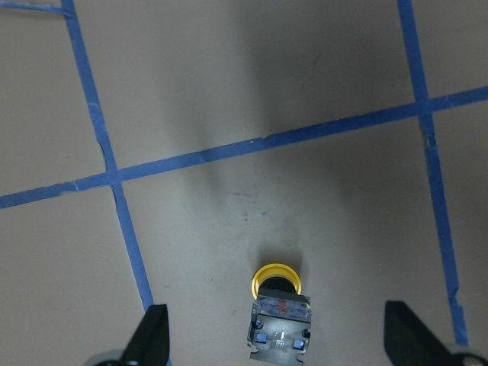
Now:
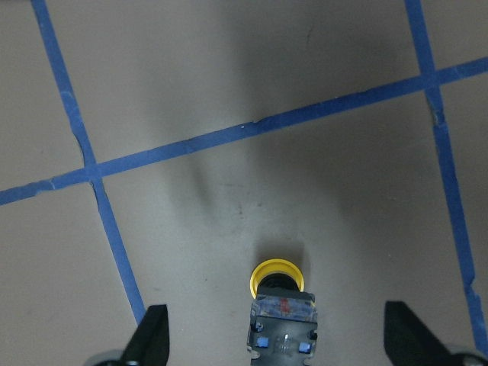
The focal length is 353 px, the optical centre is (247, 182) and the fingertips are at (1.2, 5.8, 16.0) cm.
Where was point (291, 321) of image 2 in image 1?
[288, 320]
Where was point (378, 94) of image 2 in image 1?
[376, 118]
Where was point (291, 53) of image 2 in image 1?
[299, 78]
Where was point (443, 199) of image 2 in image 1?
[432, 216]
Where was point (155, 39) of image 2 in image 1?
[177, 59]
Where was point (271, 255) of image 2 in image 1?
[272, 260]
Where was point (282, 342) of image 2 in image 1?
[279, 339]
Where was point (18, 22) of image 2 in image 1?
[52, 38]
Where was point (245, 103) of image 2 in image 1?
[255, 120]
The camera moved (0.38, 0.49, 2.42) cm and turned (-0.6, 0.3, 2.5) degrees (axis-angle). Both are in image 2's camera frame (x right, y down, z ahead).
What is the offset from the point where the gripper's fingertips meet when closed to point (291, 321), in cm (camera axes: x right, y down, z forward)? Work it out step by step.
In image 1: (288, 320)
Lens distortion: small
Without the rotation = (288, 320) rotated by (0.6, -0.3, -2.5) degrees = (292, 314)
Shift in y = 314 − 321 = -7 px, too small to triangulate
Estimated depth ≈ 18.6 cm
Right of the camera = (x − centre x) × depth / focal length = (291 − 247) × 18.6 / 353 = 2.3 cm
Down from the camera = (y − centre y) × depth / focal length = (321 − 182) × 18.6 / 353 = 7.3 cm
From the fingertips = (right, down, depth) − fingertips = (2.3, 7.3, 18.6) − (1.2, 5.8, 16.0) = (1.1, 1.5, 2.6) cm
Between the fingers? no
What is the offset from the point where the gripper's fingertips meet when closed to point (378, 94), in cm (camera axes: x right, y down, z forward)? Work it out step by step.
In image 1: (376, 118)
Lens distortion: small
Without the rotation = (376, 118) rotated by (0.6, -0.3, -2.5) degrees = (371, 109)
Shift in y = 109 − 94 = 15 px
Pixels from centre = 109 − 182 = -73 px
Depth = (focal length × move down − pixels from centre × move ahead) / shift = (353 × 0.49 − (-73) × 2.42) / 15 = (172.97 − (-176.66)) / 15 = 349.63 / 15 = 23.3 cm
Right of the camera = (x − centre x) × depth / focal length = (378 − 247) × 23.3 / 353 = 8.6 cm
Down from the camera = (y − centre y) × depth / focal length = (94 − 182) × 23.3 / 353 = -5.8 cm
From the fingertips = (right, down, depth) − fingertips = (8.6, -5.8, 23.3) − (1.2, 5.8, 16.0) = (7.4, -11.6, 7.3) cm
Between the fingers? no
